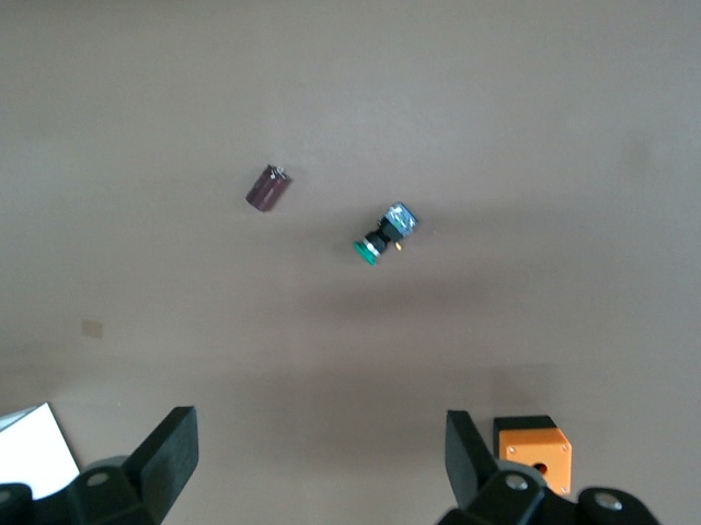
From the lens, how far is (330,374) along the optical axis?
0.571 metres

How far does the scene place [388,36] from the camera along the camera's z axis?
1.567 feet

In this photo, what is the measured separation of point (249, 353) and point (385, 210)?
264 millimetres

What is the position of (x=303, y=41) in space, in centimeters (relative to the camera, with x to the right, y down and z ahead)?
(-5.7, -25.7, 48.4)

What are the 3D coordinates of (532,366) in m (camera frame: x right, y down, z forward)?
(0.235, 0.135, 0.552)

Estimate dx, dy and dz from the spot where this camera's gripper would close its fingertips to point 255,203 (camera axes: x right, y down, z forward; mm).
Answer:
(-105, -131, 340)

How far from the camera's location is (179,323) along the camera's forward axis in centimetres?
56.8

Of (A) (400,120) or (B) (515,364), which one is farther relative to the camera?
(B) (515,364)

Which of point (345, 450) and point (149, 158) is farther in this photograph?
point (345, 450)

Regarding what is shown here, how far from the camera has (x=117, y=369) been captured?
58.9 centimetres

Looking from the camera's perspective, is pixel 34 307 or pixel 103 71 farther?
pixel 34 307

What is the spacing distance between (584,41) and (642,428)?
49.5cm

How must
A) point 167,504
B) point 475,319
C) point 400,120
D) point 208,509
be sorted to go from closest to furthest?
1. point 167,504
2. point 400,120
3. point 475,319
4. point 208,509

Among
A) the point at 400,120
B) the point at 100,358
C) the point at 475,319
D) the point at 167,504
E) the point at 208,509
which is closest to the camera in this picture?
the point at 167,504

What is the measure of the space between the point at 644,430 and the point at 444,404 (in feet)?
0.885

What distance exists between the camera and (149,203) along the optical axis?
536 mm

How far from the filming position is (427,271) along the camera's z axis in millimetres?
533

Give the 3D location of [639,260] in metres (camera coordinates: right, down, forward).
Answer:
(0.350, -0.004, 0.515)

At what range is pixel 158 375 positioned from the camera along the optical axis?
58.7 cm

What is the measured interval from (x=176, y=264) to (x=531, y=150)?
46.2cm

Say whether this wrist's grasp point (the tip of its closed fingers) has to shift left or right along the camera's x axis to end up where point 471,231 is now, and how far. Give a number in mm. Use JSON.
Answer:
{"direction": "right", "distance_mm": 156}

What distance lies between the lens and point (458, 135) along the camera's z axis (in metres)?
0.496

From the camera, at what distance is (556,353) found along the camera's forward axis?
0.546 m

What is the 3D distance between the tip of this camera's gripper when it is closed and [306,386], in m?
0.431

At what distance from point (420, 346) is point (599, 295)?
0.233 meters

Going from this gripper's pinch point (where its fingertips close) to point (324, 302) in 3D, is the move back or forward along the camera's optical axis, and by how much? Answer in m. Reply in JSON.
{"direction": "forward", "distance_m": 0.386}

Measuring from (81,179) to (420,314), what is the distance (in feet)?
1.523
